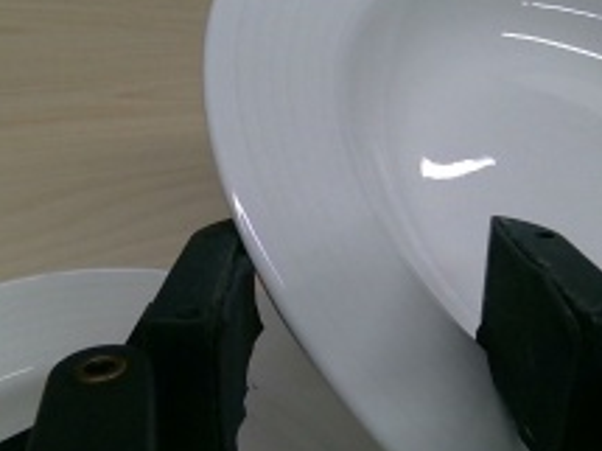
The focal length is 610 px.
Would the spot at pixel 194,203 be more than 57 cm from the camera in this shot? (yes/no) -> no
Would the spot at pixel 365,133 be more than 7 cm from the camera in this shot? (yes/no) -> yes
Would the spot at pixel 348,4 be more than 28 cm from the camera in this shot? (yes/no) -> no
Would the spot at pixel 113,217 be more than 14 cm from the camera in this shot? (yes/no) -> yes
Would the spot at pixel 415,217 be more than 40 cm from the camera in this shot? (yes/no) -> no
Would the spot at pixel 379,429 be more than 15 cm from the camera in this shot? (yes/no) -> no
